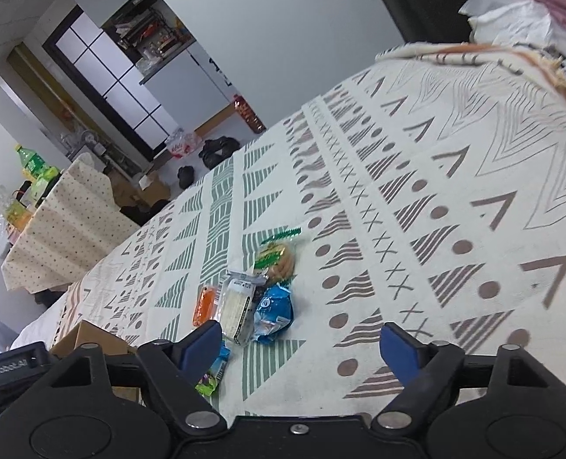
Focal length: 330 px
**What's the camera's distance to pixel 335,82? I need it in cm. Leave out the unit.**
150.9

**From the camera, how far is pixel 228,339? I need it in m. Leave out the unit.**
0.306

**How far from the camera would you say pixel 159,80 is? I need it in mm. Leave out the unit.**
2435

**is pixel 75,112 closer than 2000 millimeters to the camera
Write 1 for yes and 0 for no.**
0

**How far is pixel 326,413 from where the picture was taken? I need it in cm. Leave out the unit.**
21.3

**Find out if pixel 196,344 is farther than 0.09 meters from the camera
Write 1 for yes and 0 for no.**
1

